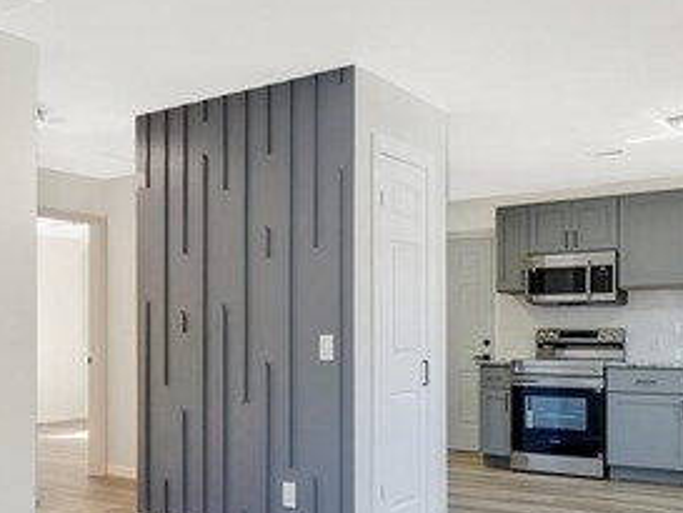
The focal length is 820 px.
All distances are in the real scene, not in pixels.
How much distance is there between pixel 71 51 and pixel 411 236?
1.94m

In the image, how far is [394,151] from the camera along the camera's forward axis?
441cm

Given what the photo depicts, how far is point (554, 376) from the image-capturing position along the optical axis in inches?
261

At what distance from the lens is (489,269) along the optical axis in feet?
26.0

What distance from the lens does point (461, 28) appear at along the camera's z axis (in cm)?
366

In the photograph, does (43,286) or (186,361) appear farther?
(43,286)

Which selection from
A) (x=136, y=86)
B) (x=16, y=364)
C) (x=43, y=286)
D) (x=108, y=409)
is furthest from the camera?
(x=43, y=286)

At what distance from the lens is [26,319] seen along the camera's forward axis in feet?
12.0

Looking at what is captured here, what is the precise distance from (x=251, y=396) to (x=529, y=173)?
3442 mm

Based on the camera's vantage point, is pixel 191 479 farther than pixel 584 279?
No

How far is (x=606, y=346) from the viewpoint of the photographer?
7.03 meters

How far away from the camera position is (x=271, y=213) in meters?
4.40

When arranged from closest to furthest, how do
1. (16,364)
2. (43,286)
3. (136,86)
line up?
1. (16,364)
2. (136,86)
3. (43,286)

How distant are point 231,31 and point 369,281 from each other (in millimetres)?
1343

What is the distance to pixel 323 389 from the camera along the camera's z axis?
4.11m

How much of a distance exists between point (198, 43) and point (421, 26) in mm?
1012

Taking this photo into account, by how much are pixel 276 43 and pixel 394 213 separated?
1.09 metres

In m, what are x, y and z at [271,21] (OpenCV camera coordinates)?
(-0.29, -0.98, 3.60)

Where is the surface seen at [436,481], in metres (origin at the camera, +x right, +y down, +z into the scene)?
(0.55, 1.30, 4.64)

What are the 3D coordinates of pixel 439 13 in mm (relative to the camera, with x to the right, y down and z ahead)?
(403, -985, 3501)

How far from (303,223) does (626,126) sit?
2.31 m

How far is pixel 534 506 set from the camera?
5.31 metres
